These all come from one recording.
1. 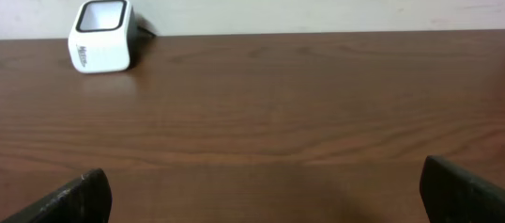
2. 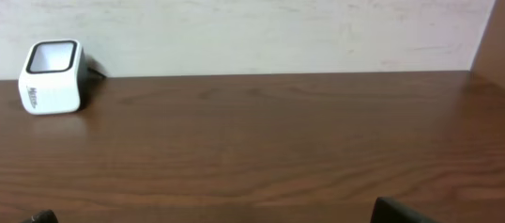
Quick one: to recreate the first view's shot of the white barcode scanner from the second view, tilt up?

no

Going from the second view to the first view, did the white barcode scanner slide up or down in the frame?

up

